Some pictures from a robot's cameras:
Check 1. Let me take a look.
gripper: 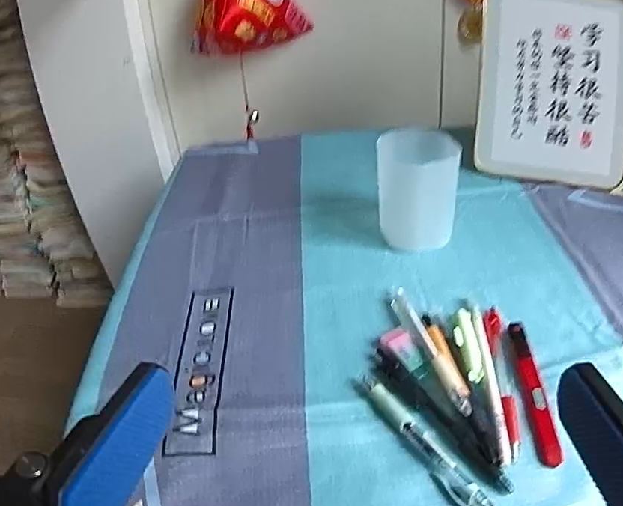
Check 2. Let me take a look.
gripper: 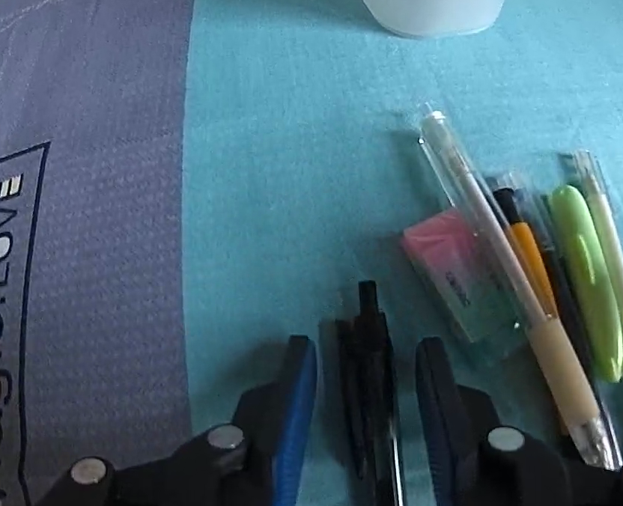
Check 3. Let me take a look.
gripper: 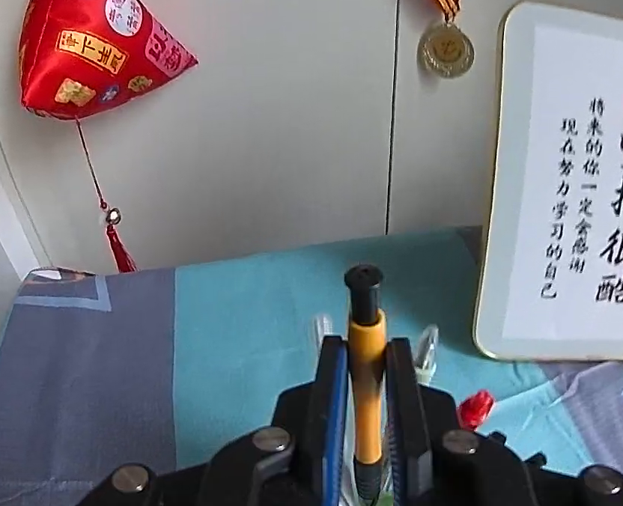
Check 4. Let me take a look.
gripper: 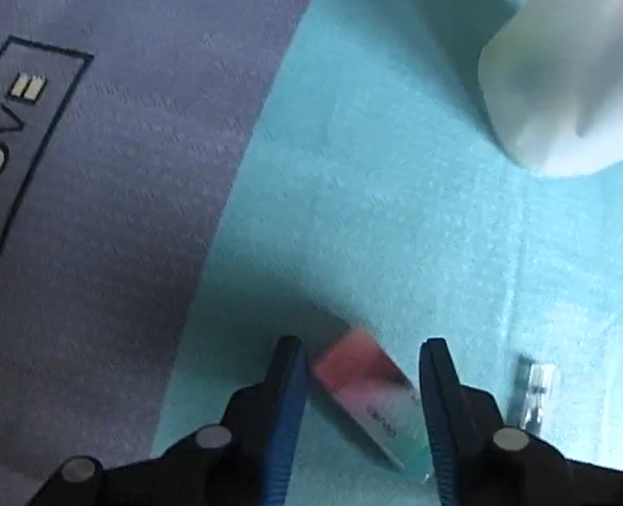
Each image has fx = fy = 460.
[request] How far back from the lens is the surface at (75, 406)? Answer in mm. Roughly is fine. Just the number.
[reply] 113
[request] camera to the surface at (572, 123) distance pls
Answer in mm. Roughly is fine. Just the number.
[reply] 132
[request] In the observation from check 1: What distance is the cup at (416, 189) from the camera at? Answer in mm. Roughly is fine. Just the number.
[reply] 376
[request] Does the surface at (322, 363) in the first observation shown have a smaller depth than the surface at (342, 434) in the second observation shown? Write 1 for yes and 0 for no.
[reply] 0
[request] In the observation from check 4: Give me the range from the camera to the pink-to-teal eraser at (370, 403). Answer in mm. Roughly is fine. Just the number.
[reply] 119
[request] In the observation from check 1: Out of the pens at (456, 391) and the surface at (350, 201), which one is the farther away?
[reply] surface at (350, 201)
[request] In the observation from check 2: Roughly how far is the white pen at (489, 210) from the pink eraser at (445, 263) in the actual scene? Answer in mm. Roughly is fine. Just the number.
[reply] 22
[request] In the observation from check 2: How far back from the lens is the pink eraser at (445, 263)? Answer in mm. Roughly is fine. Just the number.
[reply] 131
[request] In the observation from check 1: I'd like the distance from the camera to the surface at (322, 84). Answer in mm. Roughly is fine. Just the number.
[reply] 794
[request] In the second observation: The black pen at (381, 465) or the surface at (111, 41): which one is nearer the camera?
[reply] black pen at (381, 465)
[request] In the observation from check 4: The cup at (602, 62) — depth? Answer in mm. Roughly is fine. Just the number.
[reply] 109
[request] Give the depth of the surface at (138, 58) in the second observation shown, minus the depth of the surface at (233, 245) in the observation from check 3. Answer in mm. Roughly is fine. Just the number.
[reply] -463
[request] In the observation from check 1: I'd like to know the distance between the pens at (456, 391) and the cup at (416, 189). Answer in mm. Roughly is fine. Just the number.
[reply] 174
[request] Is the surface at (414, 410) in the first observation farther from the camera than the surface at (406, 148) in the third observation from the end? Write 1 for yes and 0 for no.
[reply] 1
